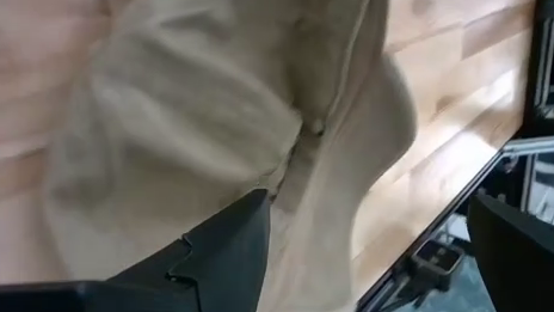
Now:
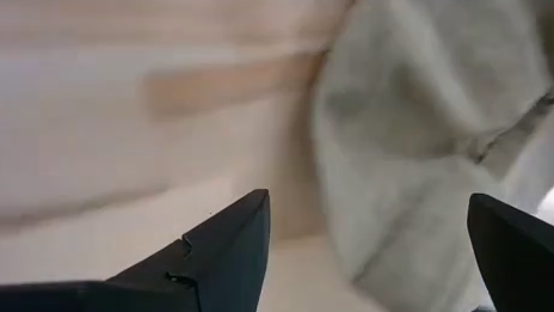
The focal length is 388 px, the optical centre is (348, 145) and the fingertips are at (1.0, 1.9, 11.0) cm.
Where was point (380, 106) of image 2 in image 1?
[128, 183]
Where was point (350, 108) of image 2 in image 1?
[91, 192]
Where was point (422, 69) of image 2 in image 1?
[157, 142]
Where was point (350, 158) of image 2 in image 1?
[113, 236]
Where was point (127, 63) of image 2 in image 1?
out of view
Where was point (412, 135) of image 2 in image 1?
[182, 198]
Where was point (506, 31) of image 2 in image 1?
[239, 92]
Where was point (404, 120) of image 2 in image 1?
[163, 187]
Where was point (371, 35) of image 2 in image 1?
[90, 123]
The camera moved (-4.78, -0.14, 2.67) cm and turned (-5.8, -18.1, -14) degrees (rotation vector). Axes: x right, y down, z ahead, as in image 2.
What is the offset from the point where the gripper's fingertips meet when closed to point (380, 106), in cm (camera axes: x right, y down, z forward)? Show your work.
Match in image 1: (128, 183)
Lens distortion: small
Corrected for the turn = (128, 183) rotated by (5.8, 18.1, 14) degrees = (271, 107)
Shift in x = 271 - 380 = -109 px
Pixels from centre = 271 - 348 = -77 px
Depth = (focal length · move right - pixels from centre · move ahead) / shift = (388 · (-4.78) - (-77) · 2.67) / (-109) = (-1854.64 - (-205.59)) / (-109) = -1649.05 / (-109) = 15.1 cm
Right of the camera = (x - centre x) · depth / focal length = (380 - 348) · 15.1 / 388 = 1.2 cm
Down from the camera = (y - centre y) · depth / focal length = (106 - 145) · 15.1 / 388 = -1.5 cm
Offset = (right, down, depth) - fingertips = (1.2, -1.5, 15.1) - (1.0, 1.9, 11.0) = (0.2, -3.4, 4.1) cm
Is that point where the fingertips would close? no
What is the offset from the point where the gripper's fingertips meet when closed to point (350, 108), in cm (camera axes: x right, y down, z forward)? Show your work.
Match in image 1: (91, 192)
Lens distortion: small
Corrected for the turn = (91, 192) rotated by (5.8, 18.1, 14) degrees = (241, 108)
Shift in x = 241 - 350 = -109 px
Pixels from centre = 241 - 348 = -107 px
Depth = (focal length · move right - pixels from centre · move ahead) / shift = (388 · (-4.78) - (-107) · 2.67) / (-109) = (-1854.64 - (-285.69)) / (-109) = -1568.95 / (-109) = 14.4 cm
Right of the camera = (x - centre x) · depth / focal length = (350 - 348) · 14.4 / 388 = 0.1 cm
Down from the camera = (y - centre y) · depth / focal length = (108 - 145) · 14.4 / 388 = -1.4 cm
Offset = (right, down, depth) - fingertips = (0.1, -1.4, 14.4) - (1.0, 1.9, 11.0) = (-0.9, -3.3, 3.4) cm
Is that point where the fingertips would close? no
